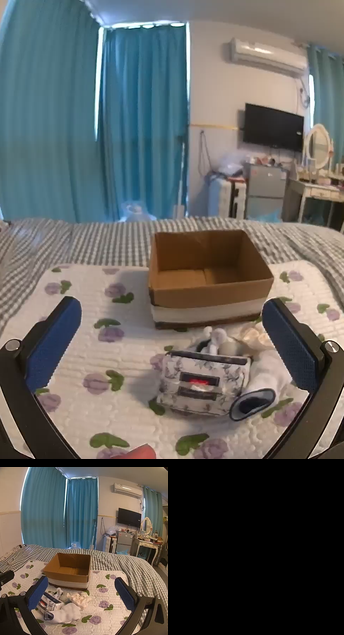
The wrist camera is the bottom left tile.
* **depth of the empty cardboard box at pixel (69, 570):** 0.508 meters
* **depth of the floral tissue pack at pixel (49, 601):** 0.221 meters
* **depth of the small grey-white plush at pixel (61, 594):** 0.310 meters
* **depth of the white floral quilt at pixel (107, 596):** 0.331 meters
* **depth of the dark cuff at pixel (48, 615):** 0.172 meters
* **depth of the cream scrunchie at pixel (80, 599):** 0.292 meters
